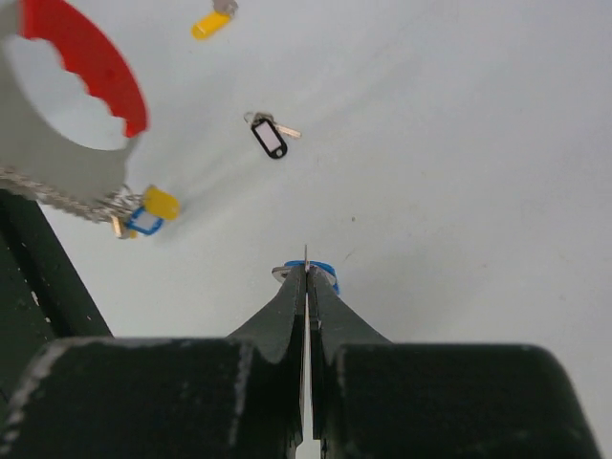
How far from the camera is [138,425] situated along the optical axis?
30mm

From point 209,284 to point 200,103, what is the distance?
0.19 m

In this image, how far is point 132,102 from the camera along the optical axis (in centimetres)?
21.5

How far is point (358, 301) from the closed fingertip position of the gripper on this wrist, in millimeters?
211

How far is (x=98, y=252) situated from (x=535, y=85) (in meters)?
0.48

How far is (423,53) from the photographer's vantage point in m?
0.41

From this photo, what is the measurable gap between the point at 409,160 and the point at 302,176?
11.0cm

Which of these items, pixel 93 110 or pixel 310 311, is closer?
pixel 310 311

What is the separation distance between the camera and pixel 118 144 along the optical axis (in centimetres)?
38.2

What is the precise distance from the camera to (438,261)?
0.36 metres

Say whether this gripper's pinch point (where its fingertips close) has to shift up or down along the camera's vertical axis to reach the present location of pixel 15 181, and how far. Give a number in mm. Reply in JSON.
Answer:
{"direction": "up", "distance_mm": 40}

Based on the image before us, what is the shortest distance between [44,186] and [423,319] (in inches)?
11.99

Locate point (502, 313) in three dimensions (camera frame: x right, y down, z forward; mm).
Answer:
(179, 76, 346)

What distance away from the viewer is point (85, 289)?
0.35 m

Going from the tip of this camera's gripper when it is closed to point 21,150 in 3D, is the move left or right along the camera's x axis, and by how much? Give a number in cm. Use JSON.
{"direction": "left", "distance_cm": 13.0}

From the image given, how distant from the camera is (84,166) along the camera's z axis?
19.9 cm

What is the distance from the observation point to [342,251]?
36.0 centimetres

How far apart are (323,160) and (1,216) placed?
1.060 feet

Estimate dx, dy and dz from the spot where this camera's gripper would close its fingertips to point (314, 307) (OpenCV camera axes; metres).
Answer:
(0.002, 0.003, -0.049)

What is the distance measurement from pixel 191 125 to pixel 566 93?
0.40 metres

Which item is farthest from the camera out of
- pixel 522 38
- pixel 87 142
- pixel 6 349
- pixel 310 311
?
pixel 522 38

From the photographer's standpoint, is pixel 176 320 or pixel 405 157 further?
pixel 405 157

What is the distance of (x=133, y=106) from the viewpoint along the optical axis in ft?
0.71

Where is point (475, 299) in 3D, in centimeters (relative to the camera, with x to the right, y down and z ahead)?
(15.5, 6.4, 34.9)

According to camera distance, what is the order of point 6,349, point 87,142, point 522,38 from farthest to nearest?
point 522,38, point 87,142, point 6,349

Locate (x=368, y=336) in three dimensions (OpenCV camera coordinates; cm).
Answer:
(1.3, 2.2, 8.1)

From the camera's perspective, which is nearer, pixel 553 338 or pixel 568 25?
pixel 553 338
